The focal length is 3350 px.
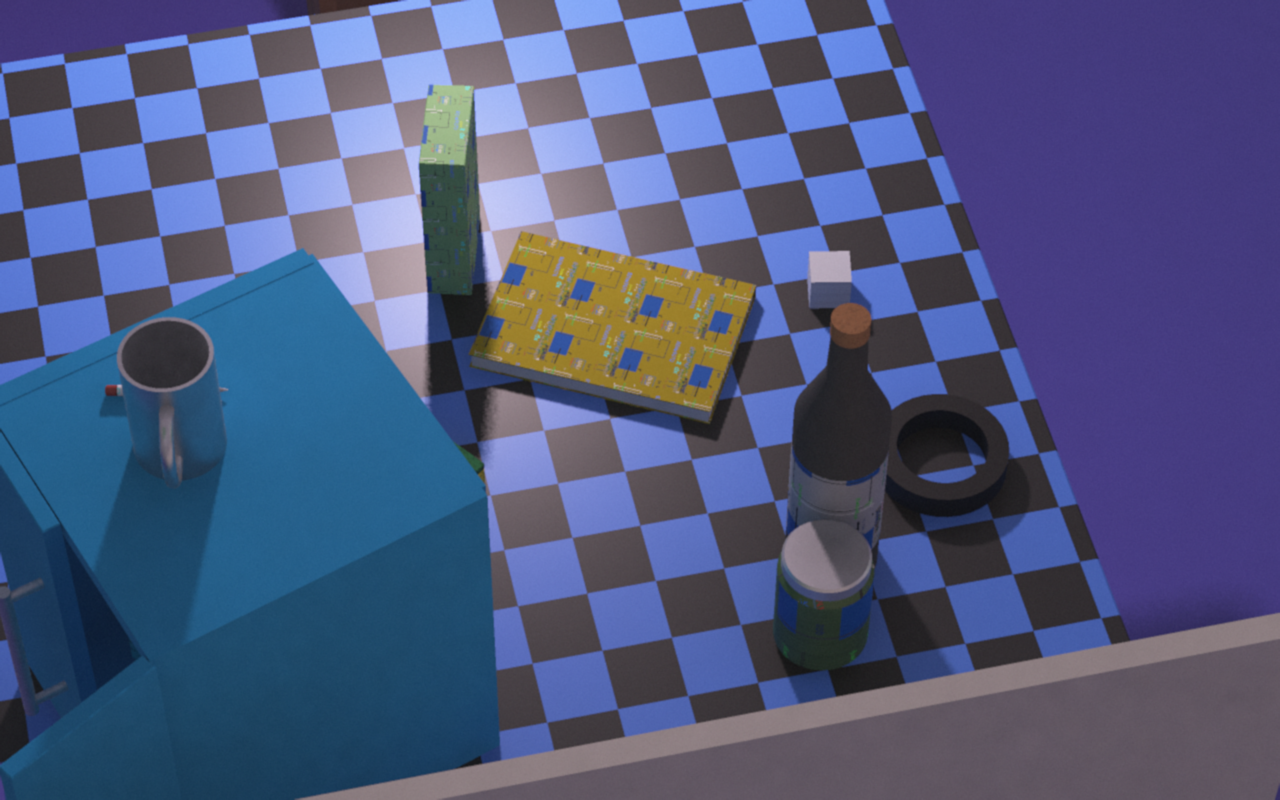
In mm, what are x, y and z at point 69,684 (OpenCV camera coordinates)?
(-429, 214, 2514)

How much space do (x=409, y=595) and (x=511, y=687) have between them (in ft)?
0.909

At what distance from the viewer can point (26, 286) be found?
289.8 cm

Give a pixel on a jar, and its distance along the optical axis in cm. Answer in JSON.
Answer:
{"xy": [823, 595], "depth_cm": 257.3}

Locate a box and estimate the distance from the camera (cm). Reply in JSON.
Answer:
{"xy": [449, 189], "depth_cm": 278.8}

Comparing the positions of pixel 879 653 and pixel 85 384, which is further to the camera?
pixel 879 653

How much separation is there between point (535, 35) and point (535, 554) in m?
0.589

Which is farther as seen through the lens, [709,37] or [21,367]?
[709,37]

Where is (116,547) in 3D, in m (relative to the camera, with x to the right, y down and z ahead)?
(-0.364, 0.103, 2.326)

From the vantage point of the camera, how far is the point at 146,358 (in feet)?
7.691

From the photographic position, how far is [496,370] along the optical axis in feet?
9.319

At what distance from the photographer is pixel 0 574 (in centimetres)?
270.9

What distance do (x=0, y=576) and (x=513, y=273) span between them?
513mm

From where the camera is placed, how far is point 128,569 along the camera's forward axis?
7.592 ft

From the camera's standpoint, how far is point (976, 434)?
9.151 ft

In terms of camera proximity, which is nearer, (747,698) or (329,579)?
(329,579)

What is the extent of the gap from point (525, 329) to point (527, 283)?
0.168 ft

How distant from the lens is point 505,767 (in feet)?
7.131

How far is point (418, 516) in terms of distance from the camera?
2343 mm
